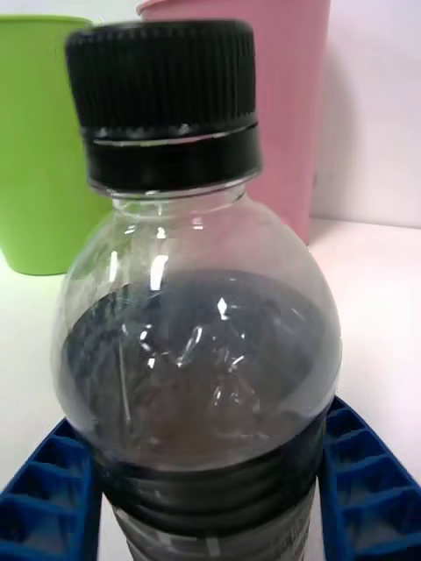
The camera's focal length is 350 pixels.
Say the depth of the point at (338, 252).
35.9cm.
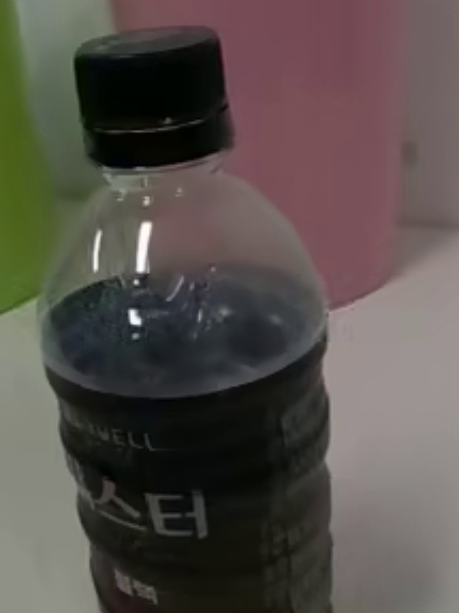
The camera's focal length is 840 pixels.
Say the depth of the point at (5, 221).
48.0cm.
